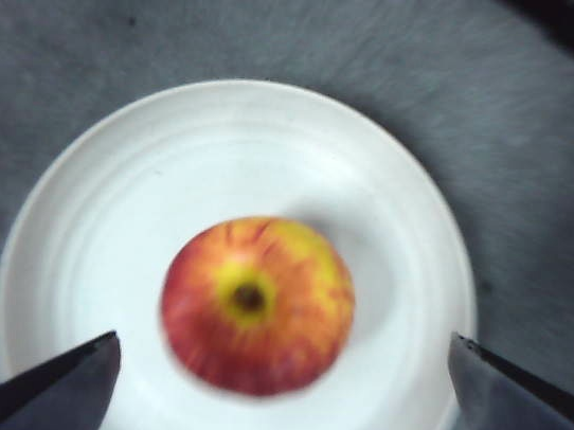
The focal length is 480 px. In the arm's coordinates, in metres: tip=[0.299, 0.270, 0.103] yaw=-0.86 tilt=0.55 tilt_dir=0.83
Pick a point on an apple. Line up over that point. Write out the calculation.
Apple: at (256, 305)
Where the gripper would land: (298, 343)
Gap right in the image: about -0.014 m
Gap up in the image: about 0.012 m
Image right, in the arm's axes = (cos(yaw), sin(yaw)) = (cos(-0.86), sin(-0.86)) = (0.652, -0.758)
Image up, in the arm's axes = (-sin(yaw), cos(yaw)) = (0.758, 0.652)
Move = gap right * image right + gap up * image up = -0.014 * (0.652, -0.758) + 0.012 * (0.758, 0.652) = (0.000, 0.018) m
Target = tip + move = (0.299, 0.270) + (0.000, 0.018) = (0.299, 0.288) m
Length of the move = sqrt(0.000^2 + 0.018^2) = 0.018 m
Lined up already (within 0.02 m)? 0.018 < 0.02, so yes
